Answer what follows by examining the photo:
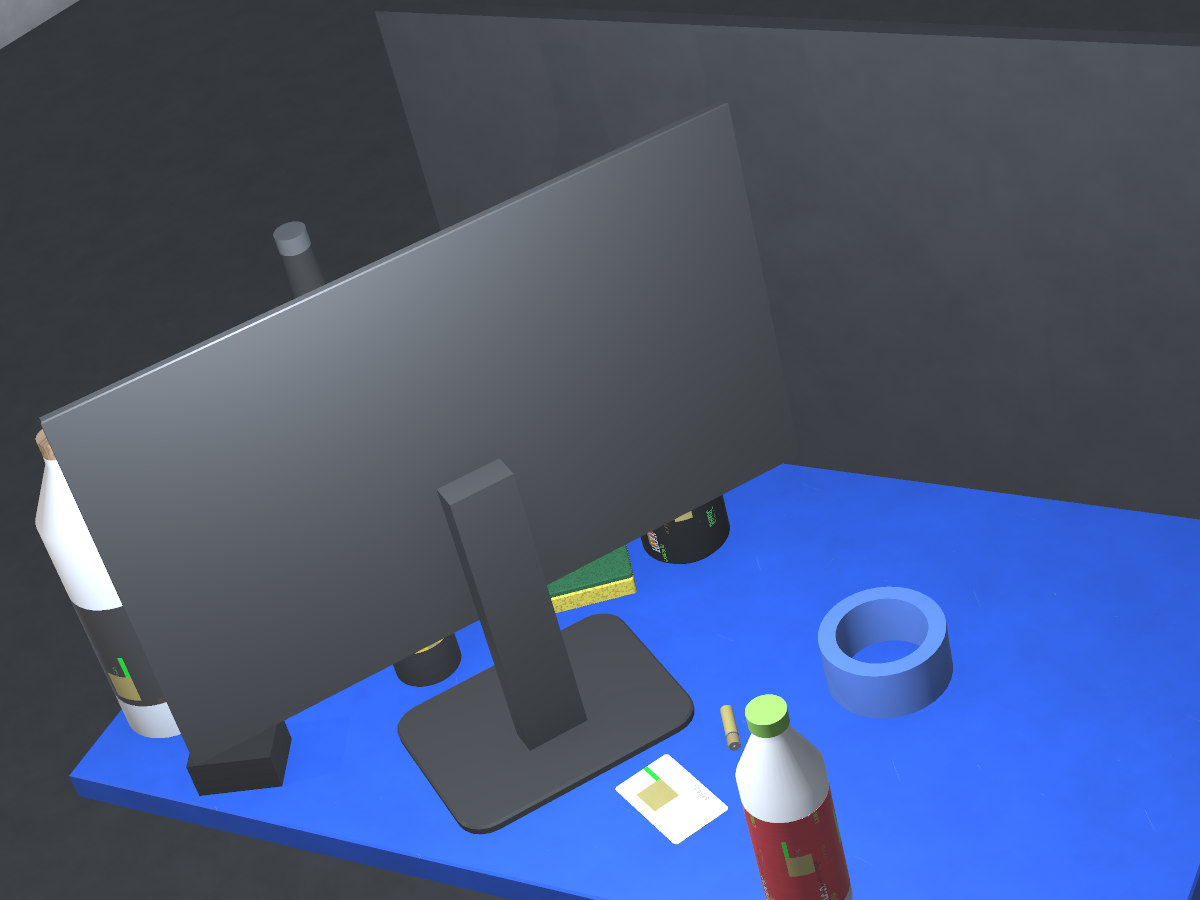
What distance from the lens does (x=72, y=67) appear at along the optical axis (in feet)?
16.900

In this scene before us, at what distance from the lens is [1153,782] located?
1794mm

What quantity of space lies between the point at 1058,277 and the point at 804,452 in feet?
1.308

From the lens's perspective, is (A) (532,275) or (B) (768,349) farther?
(B) (768,349)

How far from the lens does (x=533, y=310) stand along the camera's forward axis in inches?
69.48

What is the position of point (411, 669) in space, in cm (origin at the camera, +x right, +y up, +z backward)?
(-16.3, -19.0, -203.9)

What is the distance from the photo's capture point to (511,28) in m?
2.292

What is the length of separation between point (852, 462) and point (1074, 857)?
30.78 inches

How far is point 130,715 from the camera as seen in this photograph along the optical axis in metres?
2.065

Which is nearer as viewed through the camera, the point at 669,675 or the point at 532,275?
the point at 532,275

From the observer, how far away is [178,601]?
1741mm

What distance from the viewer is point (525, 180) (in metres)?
2.415

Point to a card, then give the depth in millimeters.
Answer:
(671, 799), 1884 millimeters

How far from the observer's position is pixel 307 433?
172.3 cm

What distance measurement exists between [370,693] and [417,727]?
7.9cm

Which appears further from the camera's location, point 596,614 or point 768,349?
point 596,614

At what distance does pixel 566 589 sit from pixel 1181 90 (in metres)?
0.684

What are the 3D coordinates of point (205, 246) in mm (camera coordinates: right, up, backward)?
(-744, 384, -4437)
